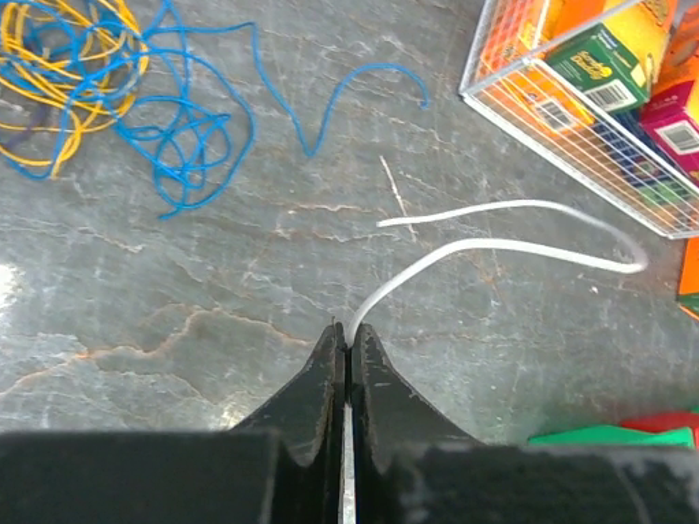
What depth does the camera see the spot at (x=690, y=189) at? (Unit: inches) Approximately 18.5 in.
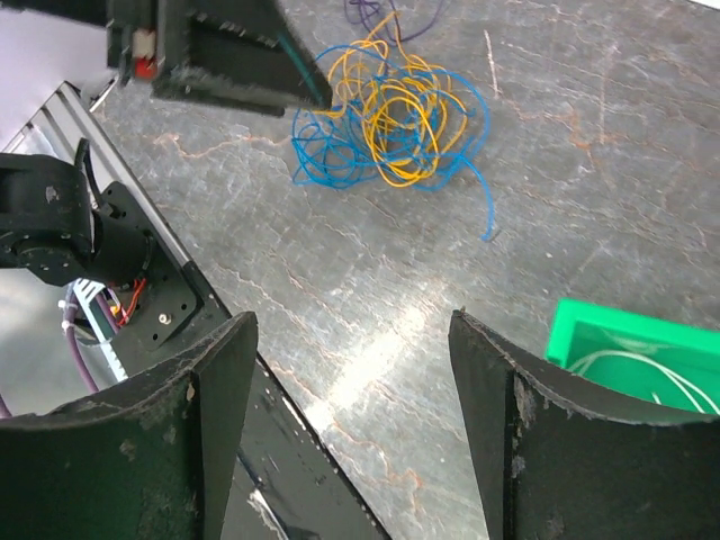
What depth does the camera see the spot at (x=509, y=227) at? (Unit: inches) Approximately 12.9 in.
